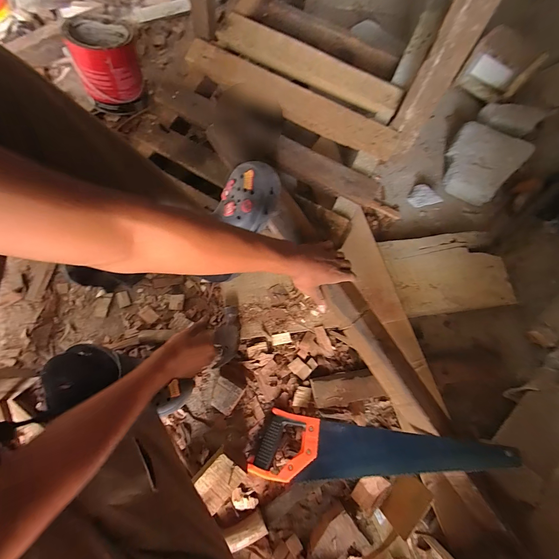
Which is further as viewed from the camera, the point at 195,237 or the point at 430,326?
the point at 430,326

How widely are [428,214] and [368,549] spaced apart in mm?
735

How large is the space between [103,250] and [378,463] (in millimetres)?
523

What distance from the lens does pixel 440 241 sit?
2.266 feet

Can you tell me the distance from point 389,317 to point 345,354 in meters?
0.12

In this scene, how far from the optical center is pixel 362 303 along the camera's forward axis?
53.0 cm

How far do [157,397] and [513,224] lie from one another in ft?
3.06

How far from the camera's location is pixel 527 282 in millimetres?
695

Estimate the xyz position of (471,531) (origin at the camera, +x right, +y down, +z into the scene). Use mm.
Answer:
(340, 448, 505)

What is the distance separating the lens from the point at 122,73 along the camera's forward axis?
704 mm

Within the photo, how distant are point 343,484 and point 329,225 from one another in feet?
1.69

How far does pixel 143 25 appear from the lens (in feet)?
2.94

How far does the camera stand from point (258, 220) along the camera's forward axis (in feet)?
1.68

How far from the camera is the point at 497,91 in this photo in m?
0.83

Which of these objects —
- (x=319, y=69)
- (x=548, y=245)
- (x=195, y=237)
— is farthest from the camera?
(x=548, y=245)

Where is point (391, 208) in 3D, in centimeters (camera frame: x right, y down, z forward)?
(29.3, -18.6, 74.4)

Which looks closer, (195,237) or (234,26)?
(195,237)

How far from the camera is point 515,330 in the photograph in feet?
2.15

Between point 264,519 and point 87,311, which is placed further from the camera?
point 87,311

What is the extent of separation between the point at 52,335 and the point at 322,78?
82.0 centimetres

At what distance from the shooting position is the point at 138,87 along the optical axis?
0.77 metres

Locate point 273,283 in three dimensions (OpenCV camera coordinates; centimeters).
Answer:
(-1.3, 1.0, 64.4)

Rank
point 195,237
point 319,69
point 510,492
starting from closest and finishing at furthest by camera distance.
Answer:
point 195,237 < point 510,492 < point 319,69
